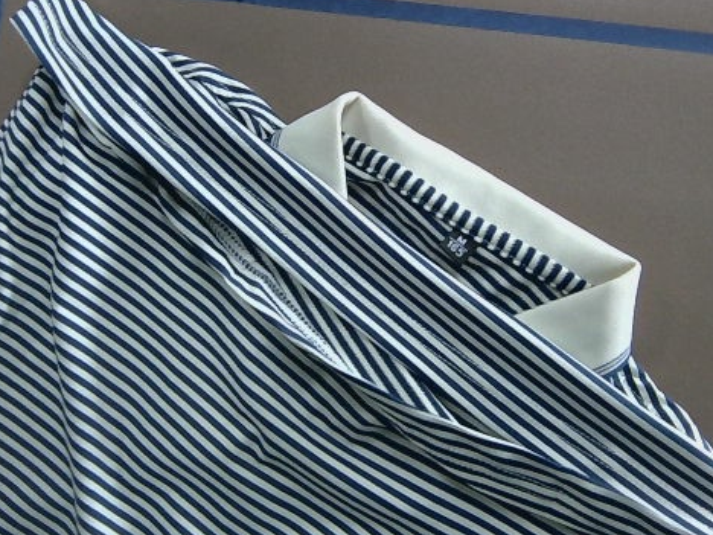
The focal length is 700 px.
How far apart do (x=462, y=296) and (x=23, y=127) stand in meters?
0.221

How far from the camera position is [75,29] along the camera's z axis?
330mm

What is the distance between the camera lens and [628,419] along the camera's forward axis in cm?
30.0

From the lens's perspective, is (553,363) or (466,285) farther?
(466,285)

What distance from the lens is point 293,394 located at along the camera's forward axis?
12.39 inches

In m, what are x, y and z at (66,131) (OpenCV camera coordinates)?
(-0.133, -0.062, 0.322)

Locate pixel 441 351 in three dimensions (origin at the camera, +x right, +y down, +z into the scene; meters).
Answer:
(0.037, 0.037, 0.309)

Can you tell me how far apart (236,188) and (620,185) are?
0.178 m

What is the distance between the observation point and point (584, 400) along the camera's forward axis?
30.2cm

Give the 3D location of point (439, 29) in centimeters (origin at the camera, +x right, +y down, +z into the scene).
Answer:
(4.1, -11.6, 33.9)

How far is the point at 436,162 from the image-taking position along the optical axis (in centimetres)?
32.5

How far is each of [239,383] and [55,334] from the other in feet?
0.287

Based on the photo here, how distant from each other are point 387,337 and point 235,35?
0.168m

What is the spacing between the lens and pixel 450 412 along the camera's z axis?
30.7cm

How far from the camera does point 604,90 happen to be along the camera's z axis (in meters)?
0.329

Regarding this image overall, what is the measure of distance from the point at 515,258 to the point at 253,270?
0.391 ft

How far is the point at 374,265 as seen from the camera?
0.313 metres

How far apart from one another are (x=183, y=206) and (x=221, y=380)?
82 millimetres

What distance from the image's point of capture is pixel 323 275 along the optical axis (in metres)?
0.317

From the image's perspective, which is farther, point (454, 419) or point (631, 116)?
point (631, 116)
